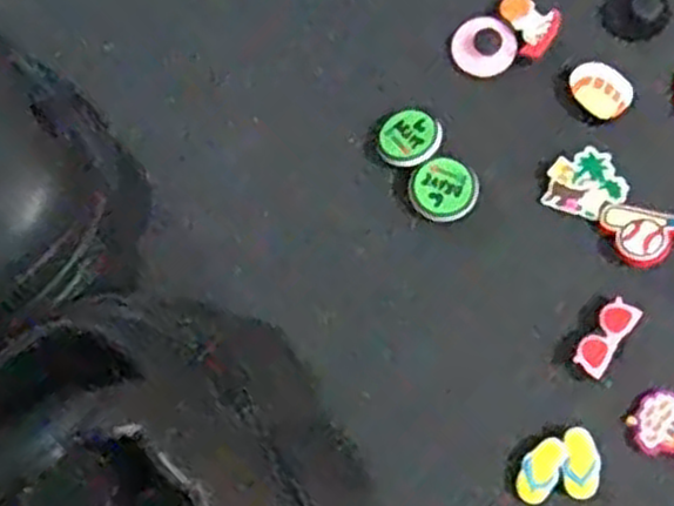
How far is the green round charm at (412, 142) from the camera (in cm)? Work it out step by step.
Edge pixels: (375, 137), (442, 137)
Real size ~ 2.7 cm
Size in the image = 442 - 375 = 67 px
Focal length ~ 890 px
Depth = focal length * real size / size in the image = 890 * 2.7 / 67 = 35.9 cm
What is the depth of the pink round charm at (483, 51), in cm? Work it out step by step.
Edge pixels: (449, 46), (518, 46)
Real size ~ 2.9 cm
Size in the image = 518 - 449 = 69 px
Depth = focal length * real size / size in the image = 890 * 2.9 / 69 = 37.4 cm
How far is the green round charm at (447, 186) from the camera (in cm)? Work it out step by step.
Edge pixels: (406, 190), (479, 190)
Real size ~ 2.8 cm
Size in the image = 479 - 406 = 73 px
Depth = focal length * real size / size in the image = 890 * 2.8 / 73 = 34.1 cm
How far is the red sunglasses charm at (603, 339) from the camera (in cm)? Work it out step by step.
Edge pixels: (628, 303), (582, 373)
Real size ~ 3.0 cm
Size in the image = sqrt((628 - 582)**2 + (373 - 303)**2) = 84 px
Depth = focal length * real size / size in the image = 890 * 3.0 / 84 = 31.8 cm
